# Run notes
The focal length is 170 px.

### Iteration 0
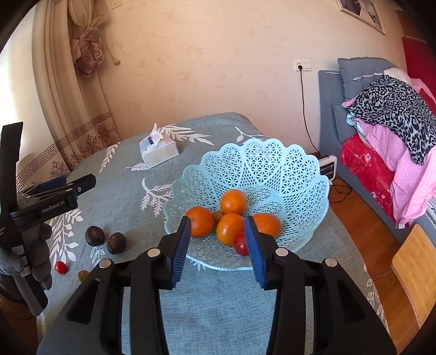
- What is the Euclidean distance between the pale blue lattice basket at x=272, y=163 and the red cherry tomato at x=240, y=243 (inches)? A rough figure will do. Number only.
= 6
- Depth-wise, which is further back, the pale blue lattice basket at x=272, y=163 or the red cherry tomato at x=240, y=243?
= pale blue lattice basket
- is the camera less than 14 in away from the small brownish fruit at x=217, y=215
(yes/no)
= yes

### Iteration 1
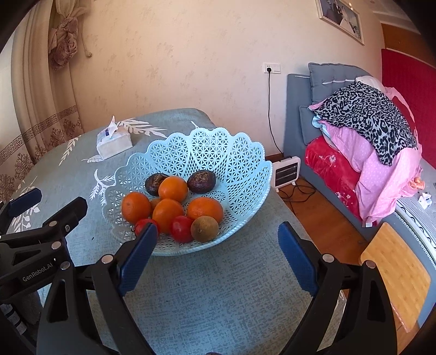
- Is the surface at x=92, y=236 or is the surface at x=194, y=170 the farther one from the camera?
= surface at x=194, y=170
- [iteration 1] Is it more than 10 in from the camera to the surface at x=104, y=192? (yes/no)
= no
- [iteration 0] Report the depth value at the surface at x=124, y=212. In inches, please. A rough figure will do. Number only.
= 12
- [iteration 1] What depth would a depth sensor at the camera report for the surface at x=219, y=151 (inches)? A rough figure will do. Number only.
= 11
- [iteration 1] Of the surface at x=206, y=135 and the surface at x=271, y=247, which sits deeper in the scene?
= surface at x=206, y=135
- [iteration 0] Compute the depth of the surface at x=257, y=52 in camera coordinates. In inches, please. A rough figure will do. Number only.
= 37
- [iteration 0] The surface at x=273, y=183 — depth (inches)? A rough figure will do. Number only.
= 10
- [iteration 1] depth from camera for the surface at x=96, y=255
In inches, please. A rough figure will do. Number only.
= 6
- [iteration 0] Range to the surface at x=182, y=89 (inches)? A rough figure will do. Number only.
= 41
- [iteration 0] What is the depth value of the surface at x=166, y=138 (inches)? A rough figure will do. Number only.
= 17
